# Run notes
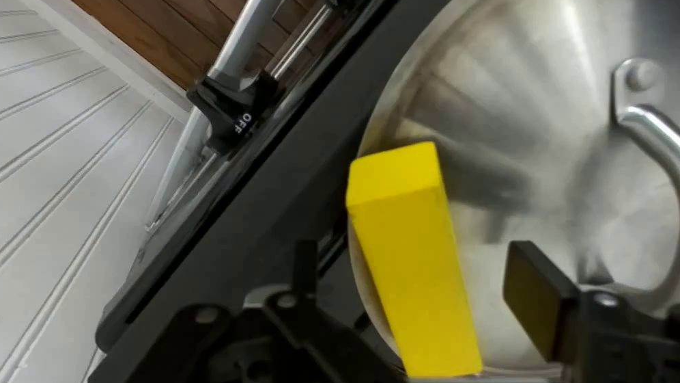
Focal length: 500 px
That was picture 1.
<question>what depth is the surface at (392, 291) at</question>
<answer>Approximately 15.5 centimetres.</answer>
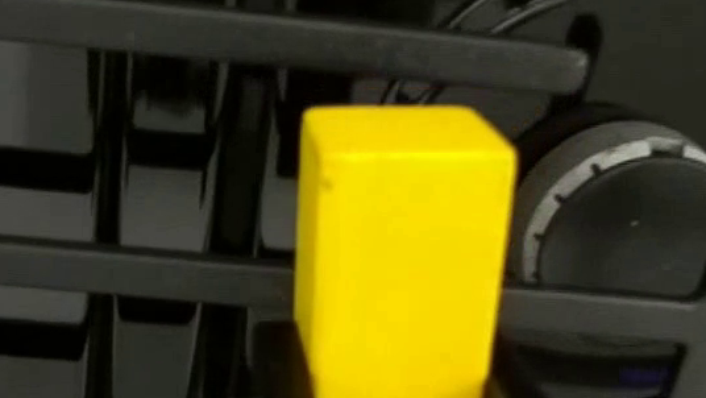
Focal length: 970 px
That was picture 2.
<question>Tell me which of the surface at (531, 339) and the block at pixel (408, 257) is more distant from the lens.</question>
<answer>The surface at (531, 339) is further.</answer>
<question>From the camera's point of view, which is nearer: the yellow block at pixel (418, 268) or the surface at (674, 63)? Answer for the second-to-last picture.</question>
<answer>The yellow block at pixel (418, 268), I think.</answer>
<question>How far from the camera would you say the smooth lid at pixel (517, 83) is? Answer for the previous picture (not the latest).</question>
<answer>It's 16.9 centimetres away.</answer>
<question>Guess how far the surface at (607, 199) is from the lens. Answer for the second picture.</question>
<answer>Roughly 24.0 centimetres from the viewpoint.</answer>
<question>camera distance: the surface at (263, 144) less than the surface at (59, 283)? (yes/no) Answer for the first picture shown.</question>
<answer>yes</answer>
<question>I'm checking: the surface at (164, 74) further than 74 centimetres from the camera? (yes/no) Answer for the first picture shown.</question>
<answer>yes</answer>
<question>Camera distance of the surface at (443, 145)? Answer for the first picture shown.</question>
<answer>I'd estimate 17.3 centimetres.</answer>
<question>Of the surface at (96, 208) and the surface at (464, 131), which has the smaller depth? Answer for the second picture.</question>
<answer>The closer one is the surface at (464, 131).</answer>
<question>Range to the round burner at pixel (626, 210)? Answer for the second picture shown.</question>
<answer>Roughly 24.1 centimetres from the viewpoint.</answer>
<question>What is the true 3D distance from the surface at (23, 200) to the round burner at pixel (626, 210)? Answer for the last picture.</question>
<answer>Looks like 14.1 centimetres.</answer>
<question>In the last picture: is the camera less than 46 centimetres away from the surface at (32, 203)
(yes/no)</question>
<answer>yes</answer>
